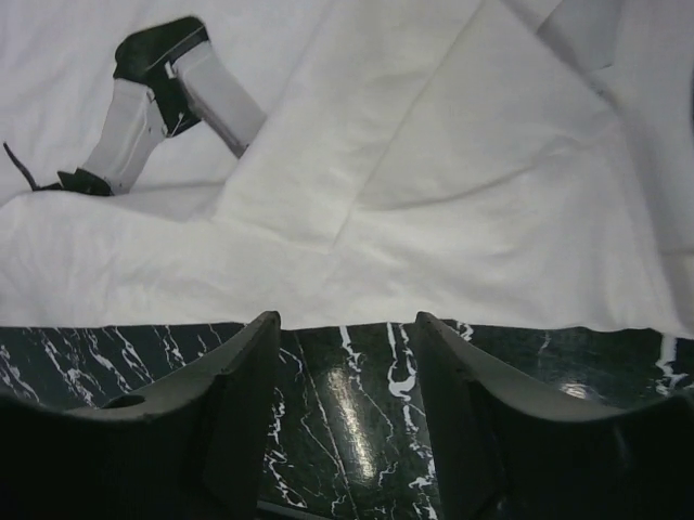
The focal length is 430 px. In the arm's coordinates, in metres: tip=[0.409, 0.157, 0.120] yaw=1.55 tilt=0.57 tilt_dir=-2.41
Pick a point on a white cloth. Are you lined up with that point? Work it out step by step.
White cloth: pixel (435, 167)
Where the gripper would land: (426, 218)
Error right in the picture ≈ 0.003 m
Error up in the picture ≈ 0.029 m
Picture right, in the arm's axes = (cos(yaw), sin(yaw)) = (cos(1.55), sin(1.55)) = (0.021, 1.000)
Picture up, in the arm's axes = (-sin(yaw), cos(yaw)) = (-1.000, 0.021)
Move = error right · picture right + error up · picture up = 0.003 · (0.021, 1.000) + 0.029 · (-1.000, 0.021) = (-0.029, 0.004) m
Goal = tip + move = (0.409, 0.157) + (-0.029, 0.004) = (0.380, 0.161) m
Distance to move = √((-0.029)² + 0.004²) = 0.029 m
Lined up (within 0.02 m)? 0.029 ≥ 0.02, so no
